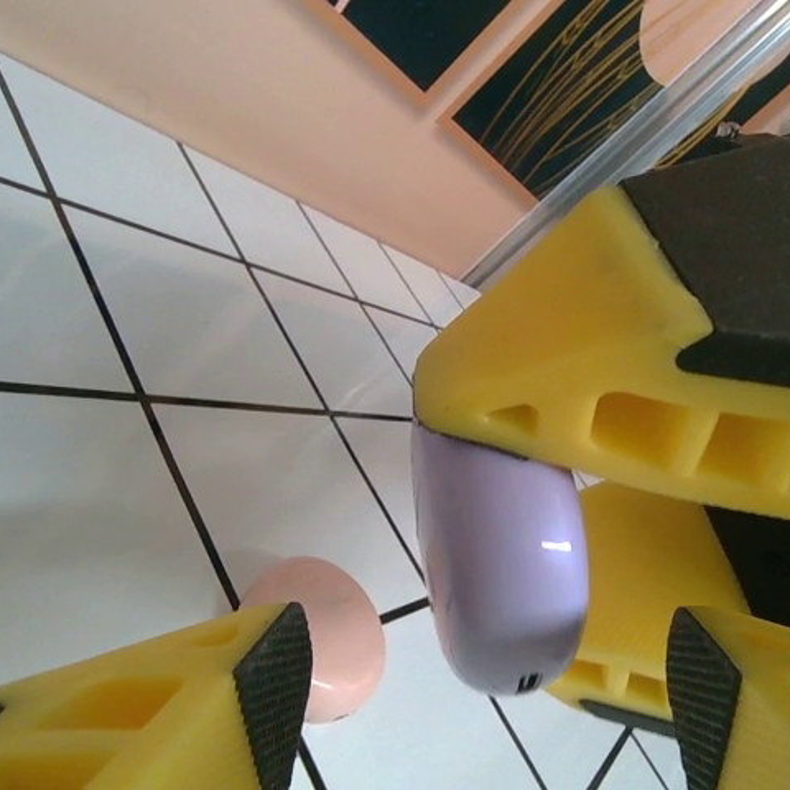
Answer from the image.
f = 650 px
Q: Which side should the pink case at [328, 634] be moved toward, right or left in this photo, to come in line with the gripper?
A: right
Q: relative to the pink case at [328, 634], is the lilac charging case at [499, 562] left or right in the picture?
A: right
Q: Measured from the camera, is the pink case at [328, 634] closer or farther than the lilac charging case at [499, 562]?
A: farther
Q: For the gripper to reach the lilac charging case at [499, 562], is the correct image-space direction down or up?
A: up
